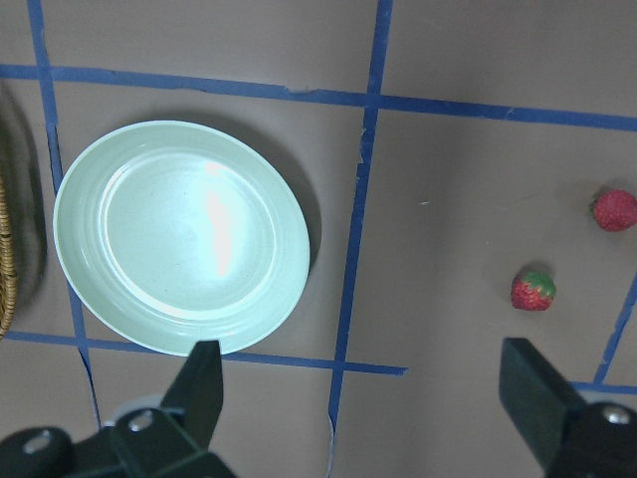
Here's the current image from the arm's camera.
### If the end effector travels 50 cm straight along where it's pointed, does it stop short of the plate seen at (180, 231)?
No

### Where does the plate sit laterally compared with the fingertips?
Left by 13.3 cm

